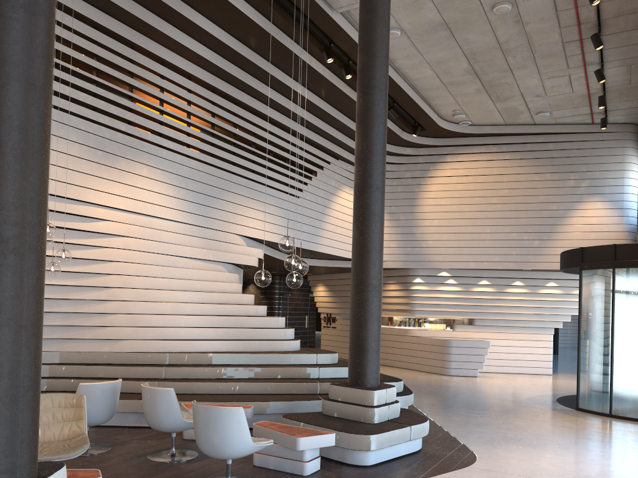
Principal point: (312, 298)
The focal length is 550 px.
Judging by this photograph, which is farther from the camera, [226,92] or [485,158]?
[485,158]

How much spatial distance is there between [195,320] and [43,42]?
18.7 ft

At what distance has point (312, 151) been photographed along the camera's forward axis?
12.2 m

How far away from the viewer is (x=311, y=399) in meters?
7.39

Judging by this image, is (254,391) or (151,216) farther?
(151,216)

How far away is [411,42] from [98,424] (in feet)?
25.3

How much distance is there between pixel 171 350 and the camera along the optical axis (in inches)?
309

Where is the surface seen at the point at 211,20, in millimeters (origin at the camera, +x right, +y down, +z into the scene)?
(-1483, -4074, 8055)

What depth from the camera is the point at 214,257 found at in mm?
9195

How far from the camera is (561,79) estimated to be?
1057 cm

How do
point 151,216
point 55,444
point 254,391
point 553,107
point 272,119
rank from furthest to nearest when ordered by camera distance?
1. point 553,107
2. point 272,119
3. point 151,216
4. point 254,391
5. point 55,444

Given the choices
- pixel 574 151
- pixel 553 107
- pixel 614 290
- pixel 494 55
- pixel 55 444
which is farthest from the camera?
pixel 574 151

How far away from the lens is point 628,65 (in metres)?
9.89

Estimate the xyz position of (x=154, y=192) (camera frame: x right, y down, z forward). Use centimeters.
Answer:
(-233, -156, 808)

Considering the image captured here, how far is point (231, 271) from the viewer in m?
9.77

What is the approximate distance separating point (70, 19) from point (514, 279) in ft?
37.5

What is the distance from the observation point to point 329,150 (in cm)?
1259

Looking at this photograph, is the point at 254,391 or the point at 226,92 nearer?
the point at 254,391

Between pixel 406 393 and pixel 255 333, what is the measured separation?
8.11ft

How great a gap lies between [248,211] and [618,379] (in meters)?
6.84

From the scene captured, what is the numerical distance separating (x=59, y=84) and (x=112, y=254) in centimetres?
220

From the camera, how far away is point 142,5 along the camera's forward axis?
736cm

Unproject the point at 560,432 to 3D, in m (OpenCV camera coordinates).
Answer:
(3.39, 1.84, 7.51)
